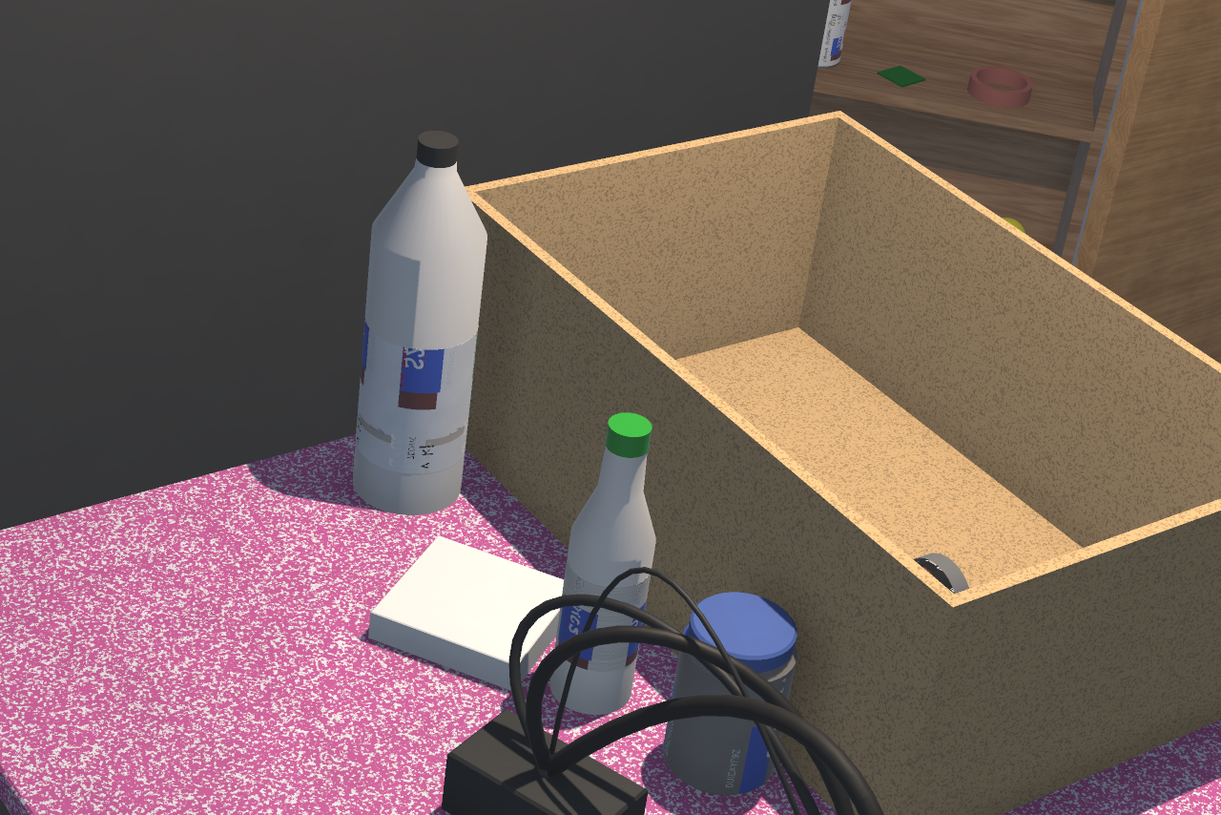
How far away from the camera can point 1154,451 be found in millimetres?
1848

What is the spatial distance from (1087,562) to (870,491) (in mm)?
438

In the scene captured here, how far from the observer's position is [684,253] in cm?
205.0

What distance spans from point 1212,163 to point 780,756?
1.858 m

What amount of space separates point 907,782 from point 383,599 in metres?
0.418

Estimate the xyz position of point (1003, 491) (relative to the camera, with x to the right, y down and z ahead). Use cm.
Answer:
(33.4, 7.1, 199.8)

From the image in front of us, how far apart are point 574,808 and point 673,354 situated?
0.663m

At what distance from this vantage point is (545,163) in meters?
2.346

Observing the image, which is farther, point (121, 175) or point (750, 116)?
point (750, 116)

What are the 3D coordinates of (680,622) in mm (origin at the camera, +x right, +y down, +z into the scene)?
(52, 160, 1746)

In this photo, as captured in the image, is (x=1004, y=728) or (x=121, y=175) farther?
(x=121, y=175)

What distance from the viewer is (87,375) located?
84.53 inches

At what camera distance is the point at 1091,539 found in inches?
75.97

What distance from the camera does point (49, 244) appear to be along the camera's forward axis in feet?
6.726

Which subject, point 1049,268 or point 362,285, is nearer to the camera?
point 1049,268

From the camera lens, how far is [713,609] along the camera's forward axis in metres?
1.606

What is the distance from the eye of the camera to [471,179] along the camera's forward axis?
7.546 feet
